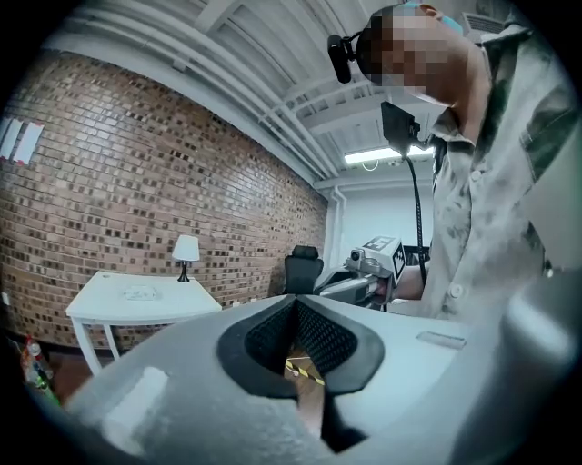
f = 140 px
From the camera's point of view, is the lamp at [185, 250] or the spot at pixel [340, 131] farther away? The spot at pixel [340, 131].
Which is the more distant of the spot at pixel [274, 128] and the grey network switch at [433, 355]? Not in view.
